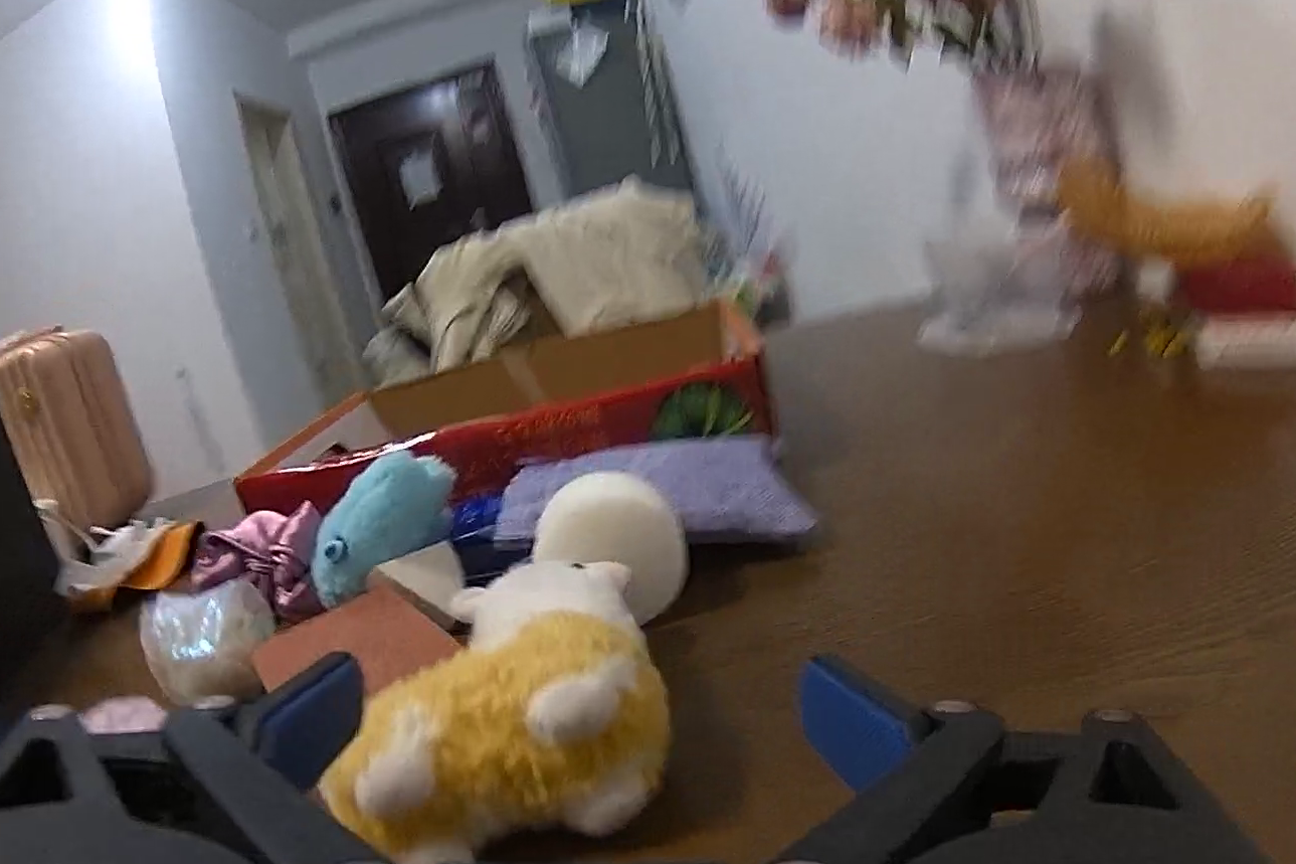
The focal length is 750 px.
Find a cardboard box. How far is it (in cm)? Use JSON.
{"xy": [545, 411], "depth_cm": 39.6}
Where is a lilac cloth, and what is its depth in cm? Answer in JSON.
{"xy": [724, 489], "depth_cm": 32.3}
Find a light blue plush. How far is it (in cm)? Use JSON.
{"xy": [389, 512], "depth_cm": 32.6}
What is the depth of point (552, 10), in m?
2.757
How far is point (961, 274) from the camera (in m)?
0.523
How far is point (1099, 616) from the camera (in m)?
0.213
